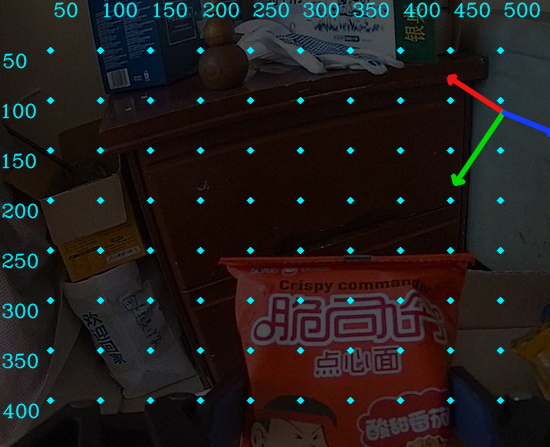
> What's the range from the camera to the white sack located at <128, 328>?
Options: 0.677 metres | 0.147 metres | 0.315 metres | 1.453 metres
0.677 metres
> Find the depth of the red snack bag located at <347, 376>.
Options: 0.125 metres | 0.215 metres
0.125 metres
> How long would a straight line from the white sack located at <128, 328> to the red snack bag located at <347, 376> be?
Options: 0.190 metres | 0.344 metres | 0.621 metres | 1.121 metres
0.621 metres
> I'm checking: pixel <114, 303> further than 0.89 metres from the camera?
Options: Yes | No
No
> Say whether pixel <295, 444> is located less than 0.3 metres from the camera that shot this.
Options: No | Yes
Yes
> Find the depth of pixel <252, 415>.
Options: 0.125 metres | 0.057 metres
0.125 metres
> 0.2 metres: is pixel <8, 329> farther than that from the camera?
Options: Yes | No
Yes
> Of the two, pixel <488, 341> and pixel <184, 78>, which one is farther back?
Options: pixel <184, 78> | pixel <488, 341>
pixel <184, 78>
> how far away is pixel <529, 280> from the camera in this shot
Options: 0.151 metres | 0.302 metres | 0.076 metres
0.302 metres
